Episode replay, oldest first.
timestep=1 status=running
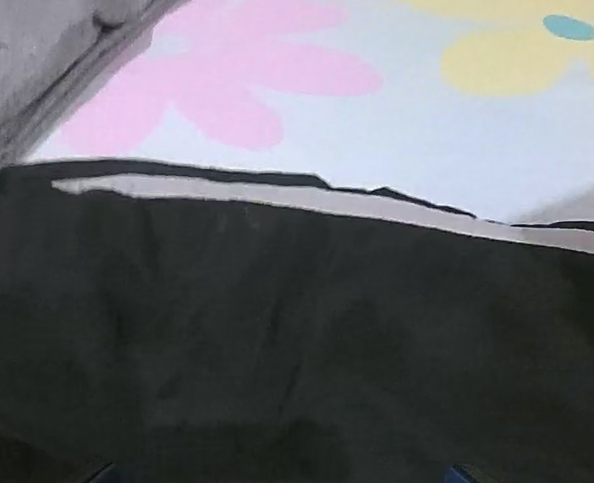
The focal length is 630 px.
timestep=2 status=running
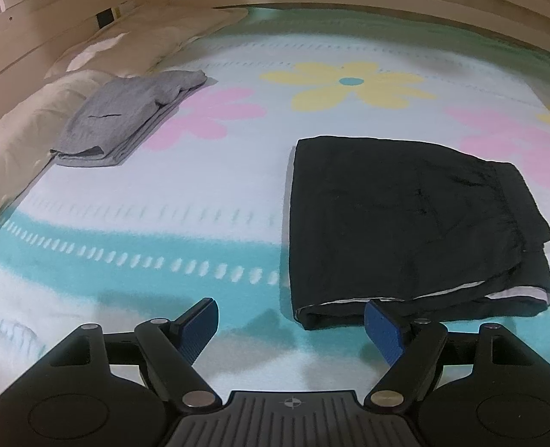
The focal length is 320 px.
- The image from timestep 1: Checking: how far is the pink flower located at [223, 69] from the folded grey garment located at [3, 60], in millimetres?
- 160 mm
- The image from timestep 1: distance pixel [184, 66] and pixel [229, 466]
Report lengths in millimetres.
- 299 mm
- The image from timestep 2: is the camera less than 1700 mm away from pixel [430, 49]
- yes
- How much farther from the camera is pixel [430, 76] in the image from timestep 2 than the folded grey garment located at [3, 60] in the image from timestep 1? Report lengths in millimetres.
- 207 mm
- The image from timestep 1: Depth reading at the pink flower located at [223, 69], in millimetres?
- 441 mm
